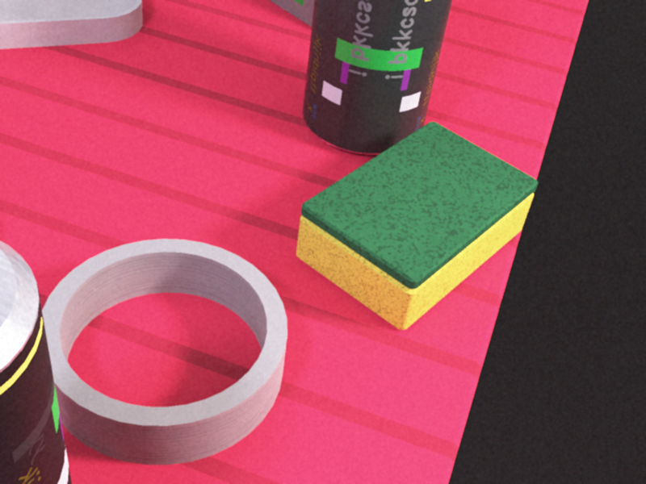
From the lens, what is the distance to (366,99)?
42.1 cm

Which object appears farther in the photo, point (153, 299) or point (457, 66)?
point (457, 66)

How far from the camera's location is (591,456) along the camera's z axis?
137.8 centimetres

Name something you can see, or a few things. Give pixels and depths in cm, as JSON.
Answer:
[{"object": "sponge", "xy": [413, 222], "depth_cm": 36.7}]

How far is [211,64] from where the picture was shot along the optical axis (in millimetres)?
497

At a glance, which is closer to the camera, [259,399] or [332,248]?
[259,399]

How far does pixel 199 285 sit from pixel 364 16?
143mm

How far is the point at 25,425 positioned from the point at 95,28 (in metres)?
0.352

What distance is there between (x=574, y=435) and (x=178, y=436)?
122.5cm

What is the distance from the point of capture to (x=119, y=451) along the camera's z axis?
0.302m

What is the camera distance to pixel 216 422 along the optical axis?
11.74 inches

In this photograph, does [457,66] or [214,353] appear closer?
[214,353]

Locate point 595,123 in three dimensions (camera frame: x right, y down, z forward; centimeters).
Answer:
(65.5, -28.6, 207.9)

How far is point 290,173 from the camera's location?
0.432m

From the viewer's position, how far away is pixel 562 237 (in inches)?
69.26

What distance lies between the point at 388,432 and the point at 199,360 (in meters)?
0.079

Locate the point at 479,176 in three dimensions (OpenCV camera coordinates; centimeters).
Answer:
(7.1, -3.0, 39.5)

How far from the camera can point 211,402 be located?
29.9 cm
